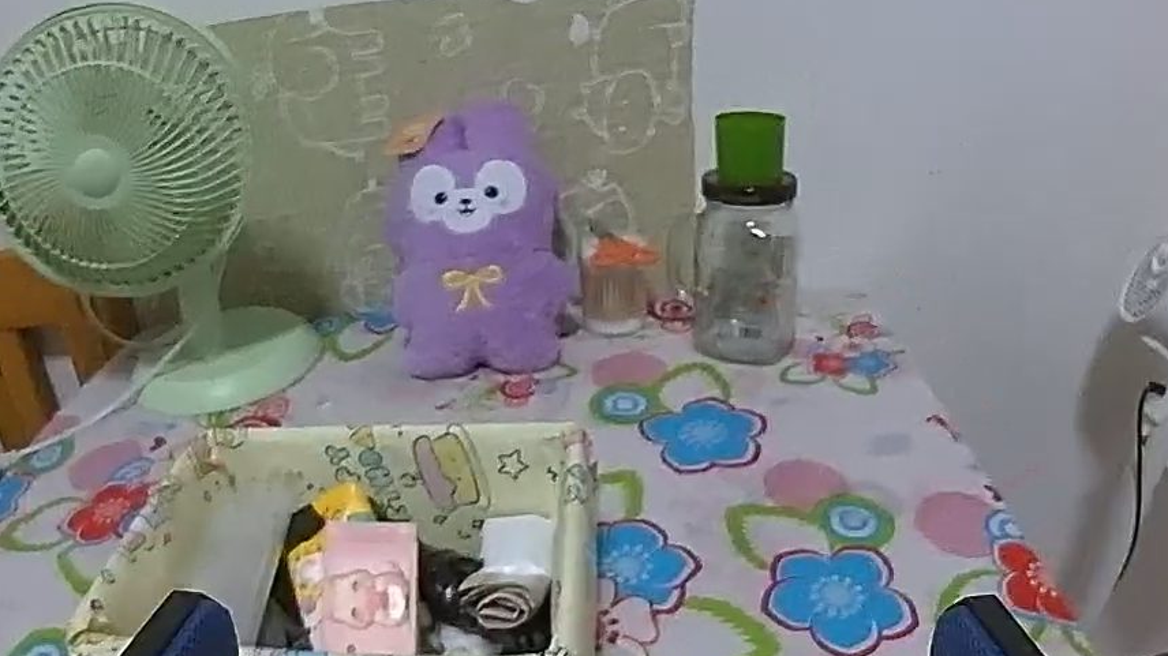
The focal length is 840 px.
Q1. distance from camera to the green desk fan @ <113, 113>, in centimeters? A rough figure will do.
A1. around 47 centimeters

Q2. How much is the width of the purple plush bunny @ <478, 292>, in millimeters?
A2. around 125 millimeters

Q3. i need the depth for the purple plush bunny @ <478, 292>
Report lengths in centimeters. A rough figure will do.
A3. around 62 centimeters

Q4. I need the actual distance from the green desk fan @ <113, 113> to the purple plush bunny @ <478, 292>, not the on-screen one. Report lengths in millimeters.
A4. around 293 millimeters

